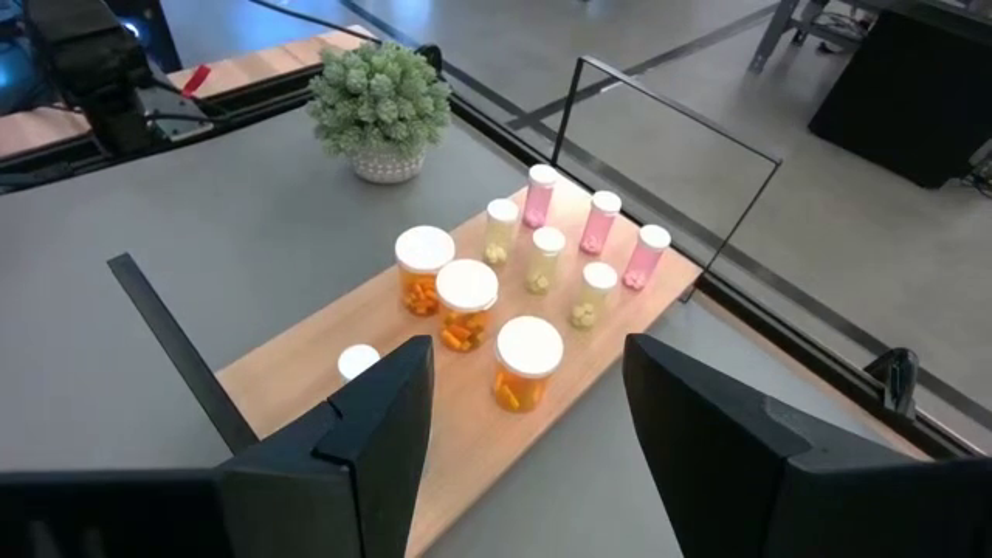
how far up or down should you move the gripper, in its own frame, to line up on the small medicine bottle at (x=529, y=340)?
down 102 millimeters
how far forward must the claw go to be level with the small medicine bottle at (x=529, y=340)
208 millimeters
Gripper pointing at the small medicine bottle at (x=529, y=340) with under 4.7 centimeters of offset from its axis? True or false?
false
